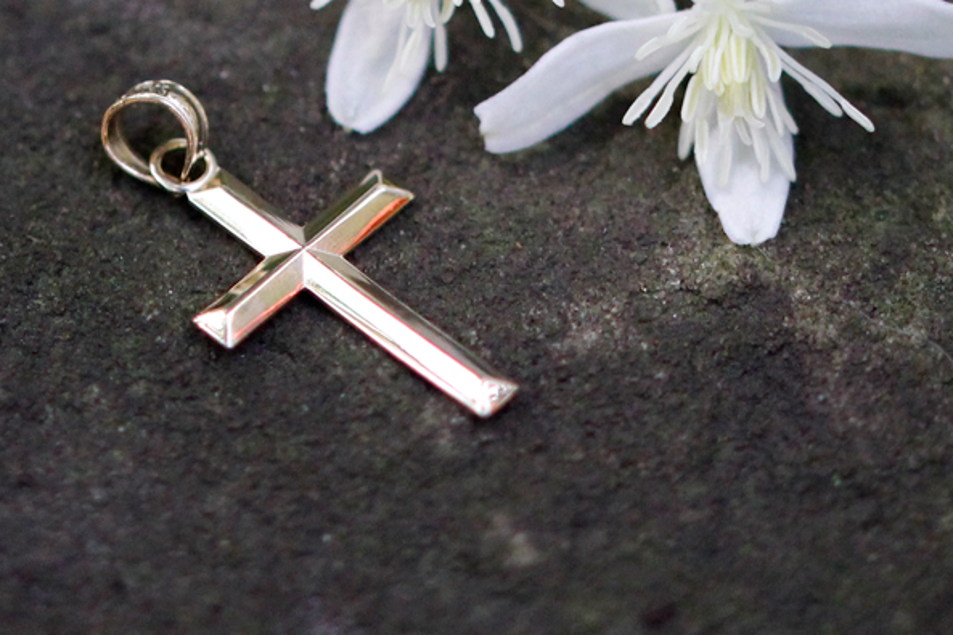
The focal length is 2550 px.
camera to the white flower near (725, 60) distance pls
4.7 inches

Verify: width of the gold cross pendant > 1 inch?
Nope

At what distance from the camera does the jewelry clasp loop appear?
4.9 inches

How far is the flower petal near (881, 20) located from the jewelry clasp loop near (185, 142)?
1.3 inches

How far does the gold cross pendant lie from the point of view of this shot?
4.7 inches

